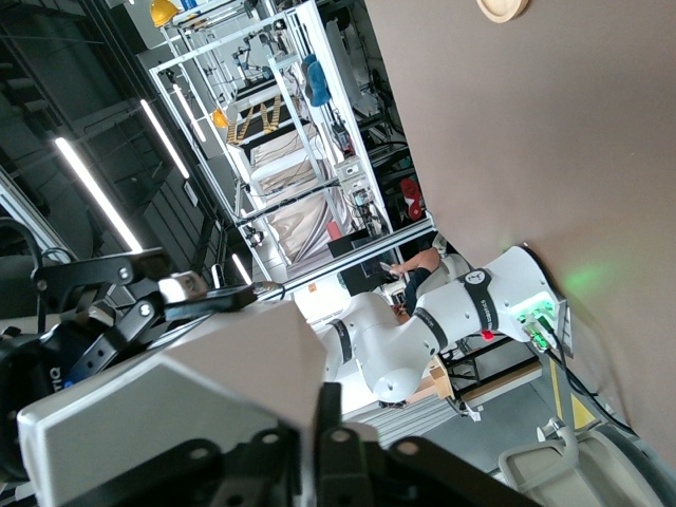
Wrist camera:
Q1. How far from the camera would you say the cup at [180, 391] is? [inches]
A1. 5.5

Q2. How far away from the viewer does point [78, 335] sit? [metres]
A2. 0.254

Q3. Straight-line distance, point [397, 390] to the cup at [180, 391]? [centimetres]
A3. 72.6

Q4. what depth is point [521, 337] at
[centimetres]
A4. 86.6

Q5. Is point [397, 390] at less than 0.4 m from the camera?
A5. No.

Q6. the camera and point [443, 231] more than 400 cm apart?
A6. No.

